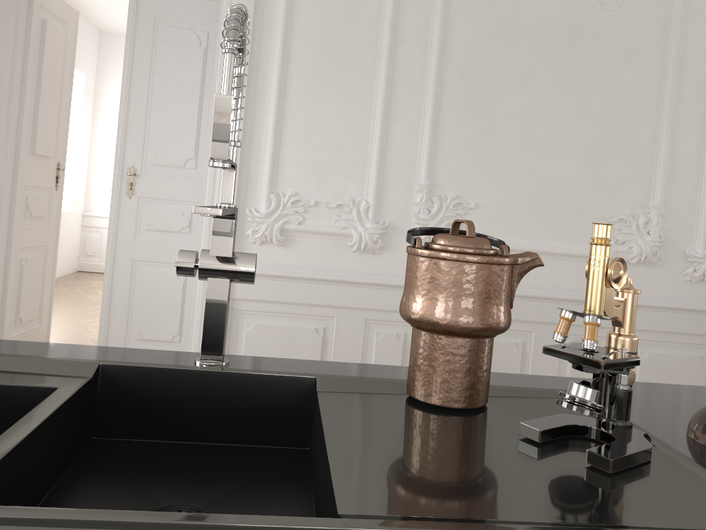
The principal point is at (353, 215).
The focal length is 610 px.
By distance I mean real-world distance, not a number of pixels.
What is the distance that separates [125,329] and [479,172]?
2.40m

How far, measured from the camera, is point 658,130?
143 inches

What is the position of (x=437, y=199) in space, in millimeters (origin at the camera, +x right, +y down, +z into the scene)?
(479, -93, 3456)

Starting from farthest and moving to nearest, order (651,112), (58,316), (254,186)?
(58,316), (651,112), (254,186)

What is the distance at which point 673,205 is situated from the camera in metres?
3.65

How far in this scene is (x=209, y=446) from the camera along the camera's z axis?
0.97 m

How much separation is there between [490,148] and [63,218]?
5.96 m

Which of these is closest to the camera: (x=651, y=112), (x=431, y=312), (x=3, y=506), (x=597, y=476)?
(x=3, y=506)

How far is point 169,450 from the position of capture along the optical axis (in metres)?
0.94

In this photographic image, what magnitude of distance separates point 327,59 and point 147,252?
167 cm

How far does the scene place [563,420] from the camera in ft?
2.76

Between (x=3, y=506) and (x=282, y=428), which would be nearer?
(x=3, y=506)

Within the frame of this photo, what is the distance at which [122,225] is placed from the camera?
151 inches

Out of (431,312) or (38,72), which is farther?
(38,72)

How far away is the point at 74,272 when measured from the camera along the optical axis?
816 centimetres

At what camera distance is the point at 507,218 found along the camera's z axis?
3536 mm

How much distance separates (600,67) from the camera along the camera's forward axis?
11.8 ft

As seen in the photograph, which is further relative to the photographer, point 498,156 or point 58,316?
point 58,316

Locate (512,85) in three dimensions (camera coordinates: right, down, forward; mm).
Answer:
(923, -753, 3525)

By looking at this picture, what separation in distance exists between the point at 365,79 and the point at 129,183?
1629 millimetres

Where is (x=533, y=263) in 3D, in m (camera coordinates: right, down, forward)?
(0.28, 0.07, 0.96)

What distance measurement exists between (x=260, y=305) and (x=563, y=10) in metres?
2.43

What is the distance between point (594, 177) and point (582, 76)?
594 mm
